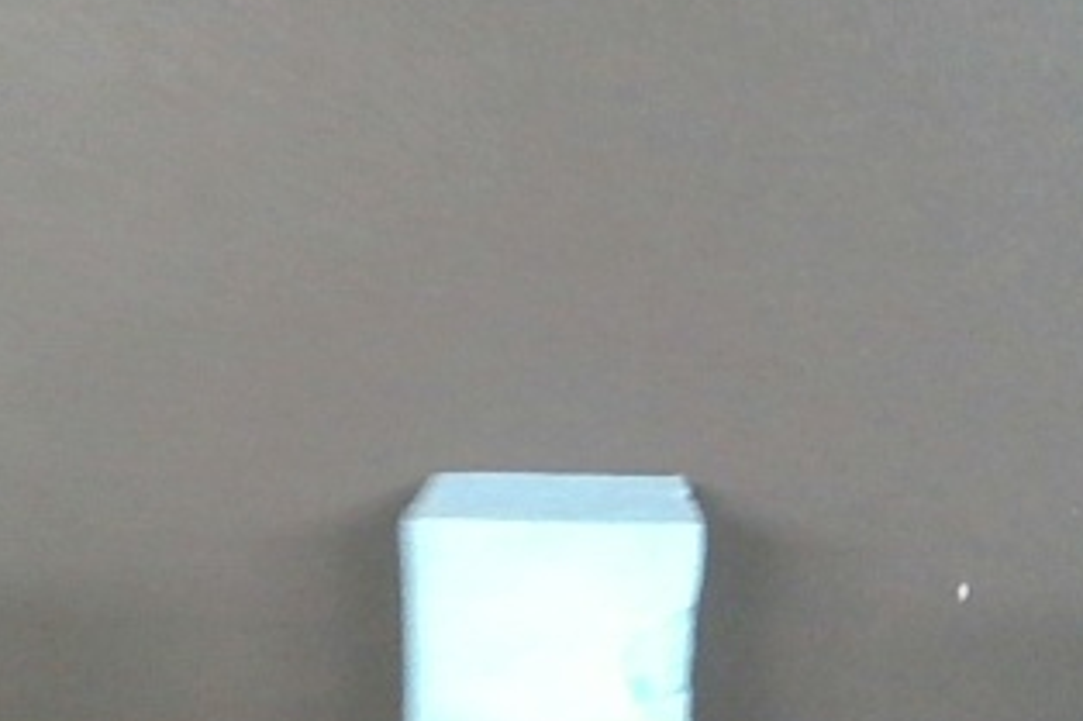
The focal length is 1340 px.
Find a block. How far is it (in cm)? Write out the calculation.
Position in the image: (546, 650)
Opposite edges: (401, 650), (694, 650)
Span in the image = 694 - 401 = 293 px
True span ~ 5.7 cm
Depth = focal length * true span / span in the image = 1340 * 5.7 / 293 = 26.1 cm
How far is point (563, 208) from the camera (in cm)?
30.9
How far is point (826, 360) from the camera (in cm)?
31.1
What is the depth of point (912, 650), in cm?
32.1
